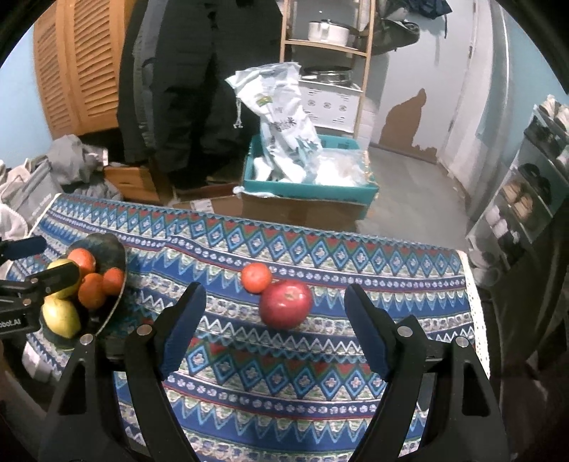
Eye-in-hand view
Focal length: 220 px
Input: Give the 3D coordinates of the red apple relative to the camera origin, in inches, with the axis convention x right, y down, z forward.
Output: [0.5, 3.6, 10.3]
